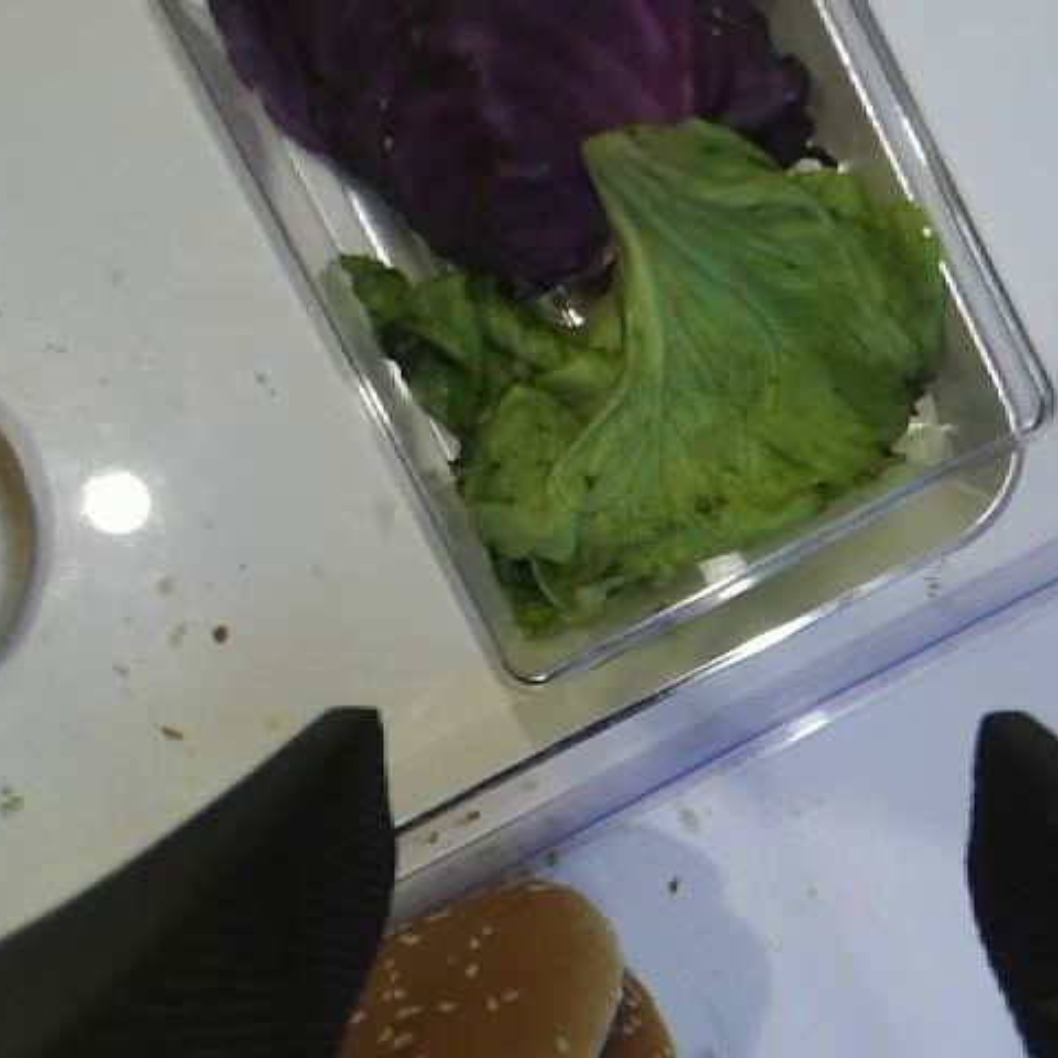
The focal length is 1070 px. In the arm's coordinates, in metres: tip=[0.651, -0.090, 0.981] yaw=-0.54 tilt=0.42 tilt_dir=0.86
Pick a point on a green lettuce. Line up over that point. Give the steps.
Green lettuce: at (737, 386)
Spot straight below the gripper: (628, 645)
Gap right in the image ~ 0.024 m
Gap up in the image ~ 0.063 m
Image right, in the arm's axes = (cos(yaw), sin(yaw)) = (cos(-0.54), sin(-0.54)) = (0.858, -0.514)
Image up, in the arm's axes = (-sin(yaw), cos(yaw)) = (0.514, 0.858)
Move = gap right * image right + gap up * image up = 0.024 * (0.858, -0.514) + 0.063 * (0.514, 0.858) = (0.053, 0.042) m
Goal = tip + move = (0.651, -0.090) + (0.053, 0.042) = (0.704, -0.048) m
Length of the move = sqrt(0.053**2 + 0.042**2) = 0.068 m
Lined up to begin with (within 0.02 m)? 0.068 >= 0.02, so no
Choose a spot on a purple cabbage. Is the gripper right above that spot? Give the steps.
Purple cabbage: at (459, 104)
Spot straight below the gripper: (628, 645)
Gap right in the image ~ -0.040 m
Gap up in the image ~ 0.119 m
Image right, in the arm's axes = (cos(yaw), sin(yaw)) = (cos(-0.54), sin(-0.54)) = (0.858, -0.514)
Image up, in the arm's axes = (-sin(yaw), cos(yaw)) = (0.514, 0.858)
Move = gap right * image right + gap up * image up = -0.040 * (0.858, -0.514) + 0.119 * (0.514, 0.858) = (0.027, 0.123) m
Goal = tip + move = (0.651, -0.090) + (0.027, 0.123) = (0.678, 0.033) m
Length of the move = sqrt(0.027**2 + 0.123**2) = 0.126 m
Lined up (within 0.02 m)? 0.126 >= 0.02, so no
